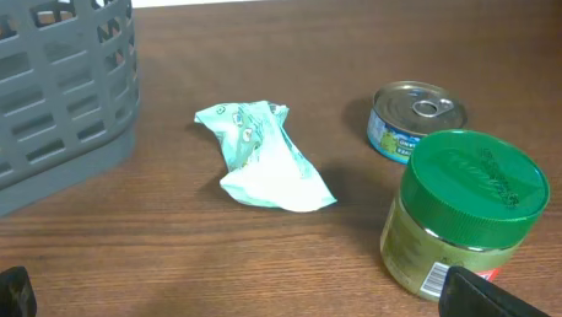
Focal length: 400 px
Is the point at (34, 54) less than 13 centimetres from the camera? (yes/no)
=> No
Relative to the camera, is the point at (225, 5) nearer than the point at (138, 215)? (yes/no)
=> No
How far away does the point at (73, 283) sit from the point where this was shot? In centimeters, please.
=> 25.0
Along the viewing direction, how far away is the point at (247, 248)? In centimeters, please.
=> 27.7
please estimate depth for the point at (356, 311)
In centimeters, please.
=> 25.0
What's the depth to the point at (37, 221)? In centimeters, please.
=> 28.3
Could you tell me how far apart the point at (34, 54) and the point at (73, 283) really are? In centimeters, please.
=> 14.6
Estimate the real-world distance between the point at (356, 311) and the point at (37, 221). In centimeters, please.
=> 23.4
